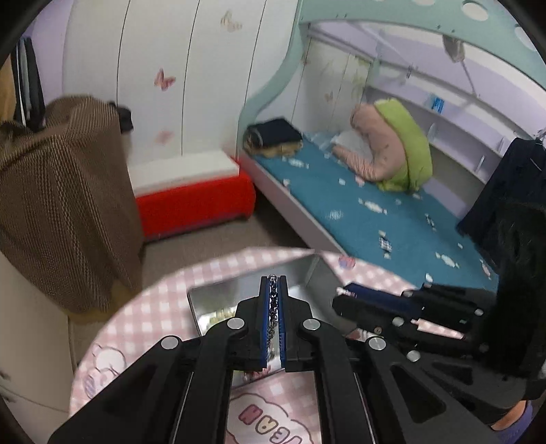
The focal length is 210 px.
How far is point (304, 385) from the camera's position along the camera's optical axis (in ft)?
0.565

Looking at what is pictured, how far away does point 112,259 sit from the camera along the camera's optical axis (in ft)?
1.684

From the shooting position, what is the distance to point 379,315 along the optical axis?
0.367 ft

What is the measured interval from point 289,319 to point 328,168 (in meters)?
1.301

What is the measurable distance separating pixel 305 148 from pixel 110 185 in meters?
1.279

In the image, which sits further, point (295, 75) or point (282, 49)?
point (295, 75)

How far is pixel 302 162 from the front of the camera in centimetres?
128.3

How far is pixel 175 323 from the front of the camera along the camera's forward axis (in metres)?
0.203

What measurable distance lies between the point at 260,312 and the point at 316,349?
31 millimetres

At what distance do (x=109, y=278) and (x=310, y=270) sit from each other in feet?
2.226

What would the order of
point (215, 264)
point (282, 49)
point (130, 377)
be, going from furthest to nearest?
point (282, 49) > point (215, 264) > point (130, 377)

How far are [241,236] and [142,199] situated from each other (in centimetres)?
64.9

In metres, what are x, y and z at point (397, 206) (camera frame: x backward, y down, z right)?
(-1.108, -0.100, 0.741)

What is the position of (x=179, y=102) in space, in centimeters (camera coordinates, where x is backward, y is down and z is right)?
(-102.7, -70.8, -55.5)

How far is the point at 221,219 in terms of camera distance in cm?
130.8

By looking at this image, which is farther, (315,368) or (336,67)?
(336,67)

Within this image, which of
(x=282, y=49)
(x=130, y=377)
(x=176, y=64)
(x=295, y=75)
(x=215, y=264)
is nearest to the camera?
(x=130, y=377)

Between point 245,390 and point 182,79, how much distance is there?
134.9 cm

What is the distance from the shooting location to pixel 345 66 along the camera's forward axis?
1.343 m

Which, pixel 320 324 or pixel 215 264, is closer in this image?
pixel 320 324

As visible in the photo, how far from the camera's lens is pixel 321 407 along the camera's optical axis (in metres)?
0.042

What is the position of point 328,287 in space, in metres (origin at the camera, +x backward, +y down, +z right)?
(-0.222, 0.072, 0.062)

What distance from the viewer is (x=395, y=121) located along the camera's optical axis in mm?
1113
